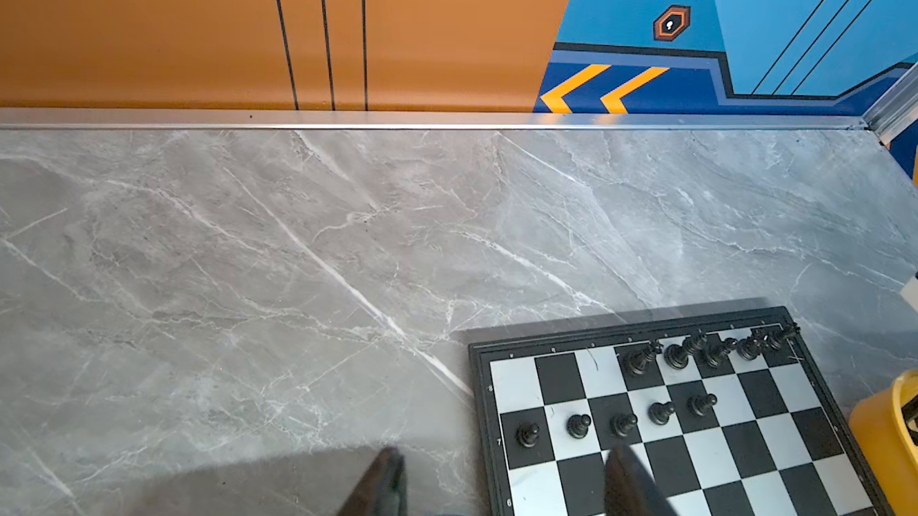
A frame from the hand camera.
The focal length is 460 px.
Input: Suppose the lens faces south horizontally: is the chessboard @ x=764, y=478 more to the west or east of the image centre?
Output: west
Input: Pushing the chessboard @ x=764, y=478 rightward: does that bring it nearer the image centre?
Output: no
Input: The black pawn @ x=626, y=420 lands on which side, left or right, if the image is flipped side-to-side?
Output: left
